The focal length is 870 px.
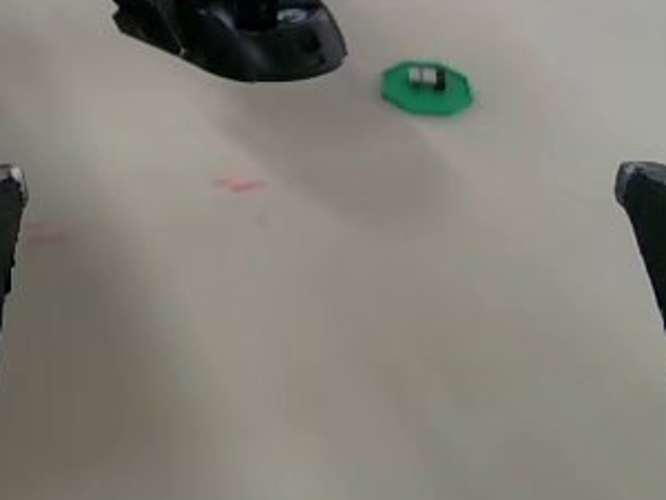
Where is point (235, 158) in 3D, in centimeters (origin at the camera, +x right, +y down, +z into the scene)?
(-4.4, -4.1, 38.3)

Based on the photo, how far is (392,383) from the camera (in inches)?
11.68

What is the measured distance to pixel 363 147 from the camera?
1.318ft

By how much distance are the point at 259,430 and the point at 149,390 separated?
0.039 m

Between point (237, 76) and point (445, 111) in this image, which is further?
point (445, 111)

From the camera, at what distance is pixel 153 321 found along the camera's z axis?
0.308m

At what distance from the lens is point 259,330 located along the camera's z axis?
310 millimetres

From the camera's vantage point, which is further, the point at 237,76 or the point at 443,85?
the point at 443,85

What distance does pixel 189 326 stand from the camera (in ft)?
1.009

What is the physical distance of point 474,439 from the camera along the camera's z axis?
11.18 inches

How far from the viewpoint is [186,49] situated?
0.360 m

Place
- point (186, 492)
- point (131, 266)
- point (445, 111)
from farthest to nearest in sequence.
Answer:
point (445, 111) → point (131, 266) → point (186, 492)

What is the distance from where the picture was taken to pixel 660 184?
10.0 centimetres

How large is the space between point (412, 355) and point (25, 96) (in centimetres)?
22.4

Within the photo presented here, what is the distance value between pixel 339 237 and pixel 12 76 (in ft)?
0.620

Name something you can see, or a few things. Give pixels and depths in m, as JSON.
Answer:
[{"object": "receiver", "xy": [425, 76], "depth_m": 0.445}]

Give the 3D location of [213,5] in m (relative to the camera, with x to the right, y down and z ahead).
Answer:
(-0.050, -0.102, 0.351)
